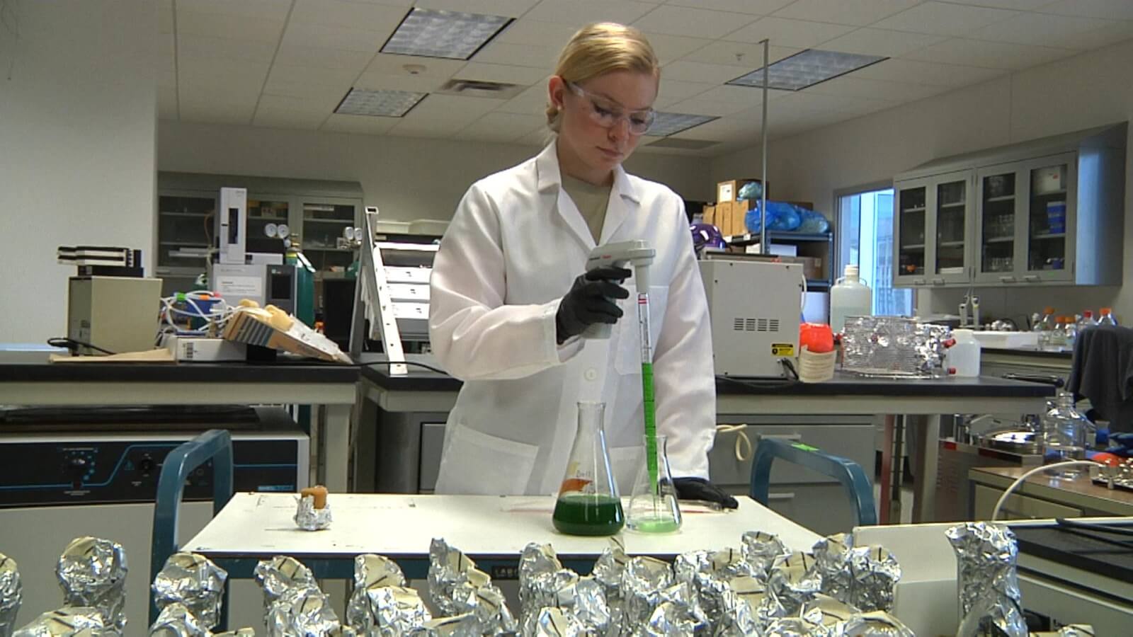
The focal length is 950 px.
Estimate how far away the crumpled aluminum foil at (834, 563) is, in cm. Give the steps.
Opposite edges: (843, 533), (838, 600)
Actual size: about 4.8 cm
Size in pixels = sqrt((843 - 838)^2 + (600 - 533)^2) = 67 px
Distance from the camera = focal length * actual size / size in pixels = 950 * 4.8 / 67 = 68.1 cm
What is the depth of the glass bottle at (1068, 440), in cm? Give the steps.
Opposite edges: (1066, 392), (1063, 477)
Actual size: about 21.3 cm
Size in pixels = sqrt((1066 - 1063)^2 + (477 - 392)^2) = 85 px
Distance from the camera = focal length * actual size / size in pixels = 950 * 21.3 / 85 = 238.1 cm
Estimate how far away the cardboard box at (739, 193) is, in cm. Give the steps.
Opposite edges: (716, 192), (760, 188)
Actual size: about 31.9 cm
Size in pixels = sqrt((760 - 716)^2 + (192 - 188)^2) = 44 px
Distance from the camera = focal length * actual size / size in pixels = 950 * 31.9 / 44 = 688.8 cm
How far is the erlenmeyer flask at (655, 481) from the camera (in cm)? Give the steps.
Opposite edges: (657, 435), (657, 534)
Actual size: about 12.2 cm
Size in pixels = 534 - 435 = 99 px
Distance from the camera = focal length * actual size / size in pixels = 950 * 12.2 / 99 = 117.1 cm
